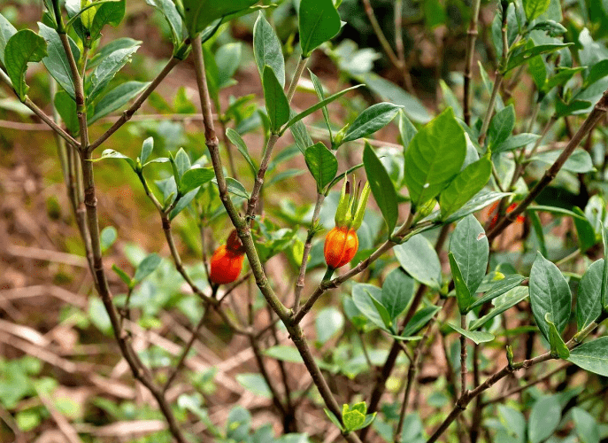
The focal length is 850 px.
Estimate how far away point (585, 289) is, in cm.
44.3
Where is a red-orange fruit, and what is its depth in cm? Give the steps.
Pixel: (340, 246)
Edge pixels: (330, 267), (348, 229)
Span in pixels = sqrt((348 - 330)**2 + (267 - 229)**2) = 42 px
Physical span ~ 2.1 cm
Distance = focal length * physical span / span in pixels = 850 * 2.1 / 42 = 42.5 cm
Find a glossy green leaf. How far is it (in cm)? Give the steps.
Pixel: (434, 157)
Edge pixels: (414, 204), (453, 112)
Span in pixels = sqrt((453 - 414)**2 + (204 - 112)**2) = 100 px
Physical span ~ 4.2 cm
Distance = focal length * physical span / span in pixels = 850 * 4.2 / 100 = 35.7 cm
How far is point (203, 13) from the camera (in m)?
0.362
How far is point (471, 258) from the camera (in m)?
0.453
